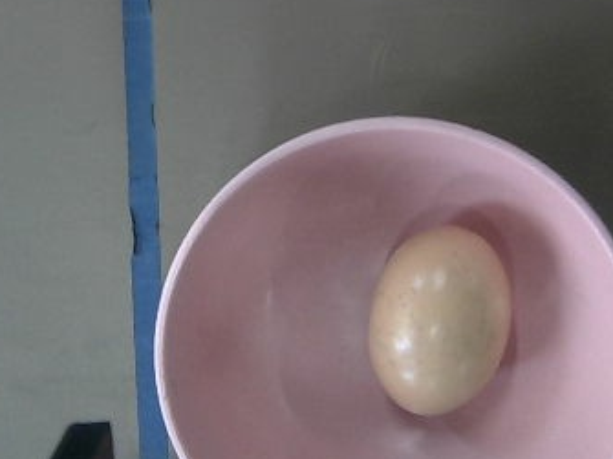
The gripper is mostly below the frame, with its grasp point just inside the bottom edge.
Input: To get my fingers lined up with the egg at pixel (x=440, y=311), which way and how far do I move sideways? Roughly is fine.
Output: Right: 1 inch.
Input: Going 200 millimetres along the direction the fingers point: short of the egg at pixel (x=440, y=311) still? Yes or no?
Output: No.
